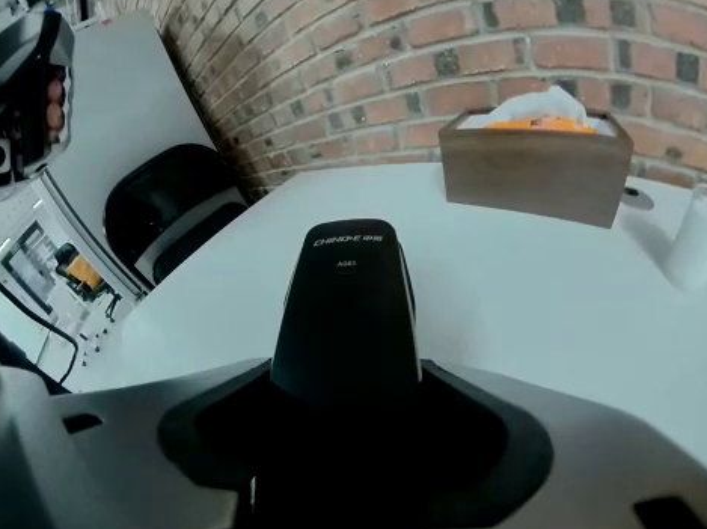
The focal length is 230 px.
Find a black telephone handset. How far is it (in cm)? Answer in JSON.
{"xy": [345, 303], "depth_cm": 10.0}
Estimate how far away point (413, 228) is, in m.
0.280
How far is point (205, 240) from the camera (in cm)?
65.8
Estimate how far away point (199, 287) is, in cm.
34.6
